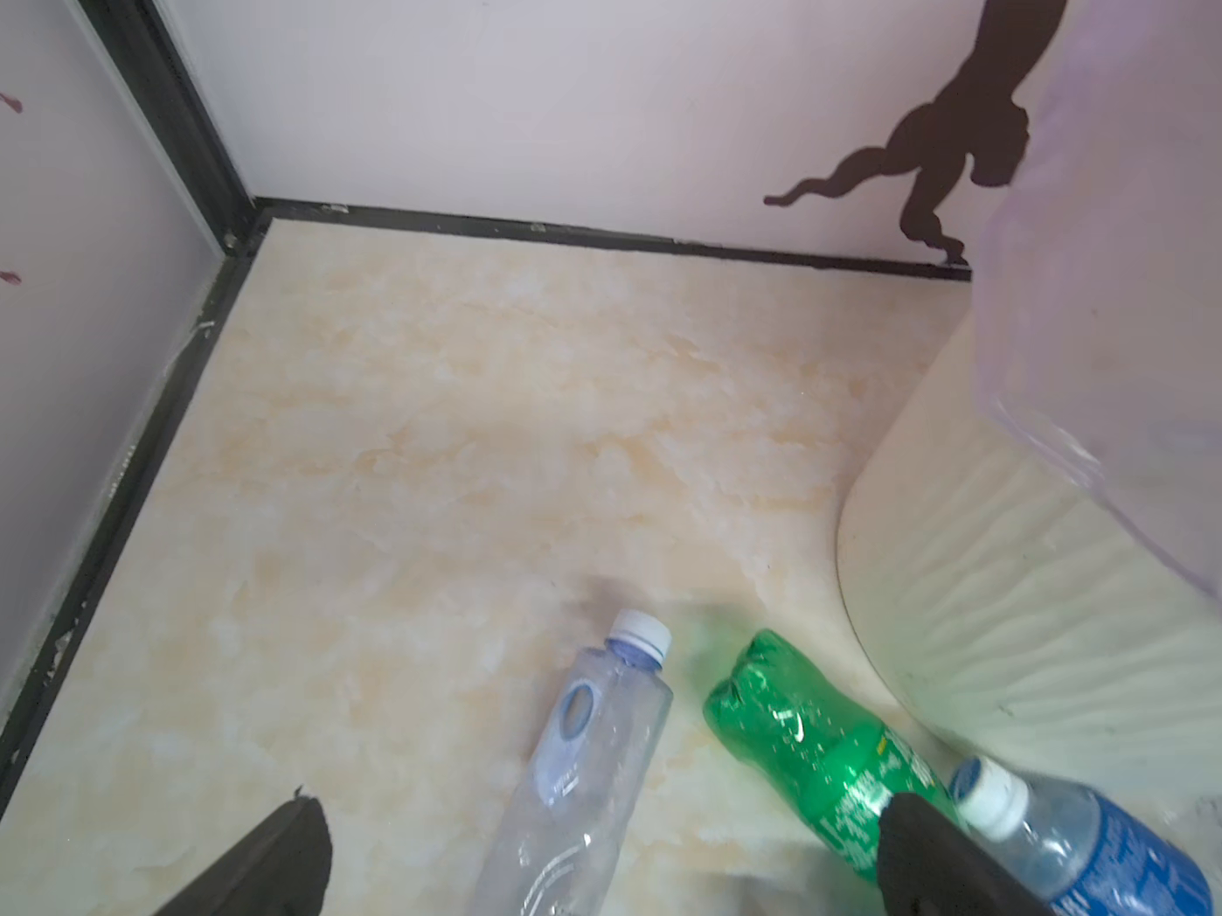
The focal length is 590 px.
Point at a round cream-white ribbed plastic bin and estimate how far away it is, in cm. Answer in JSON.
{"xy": [1051, 649], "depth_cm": 22.3}
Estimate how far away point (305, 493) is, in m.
0.375
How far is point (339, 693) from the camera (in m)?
0.322
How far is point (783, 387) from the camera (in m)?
0.434
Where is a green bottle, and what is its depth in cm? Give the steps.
Position in the image: (829, 755)
Edges: (786, 799), (869, 712)
Apparent span = √((869 - 786)² + (799 - 712)²) = 120 px
Physical span ≈ 5.5 cm
Depth = focal length · physical span / apparent span = 590 · 5.5 / 120 = 27.0 cm
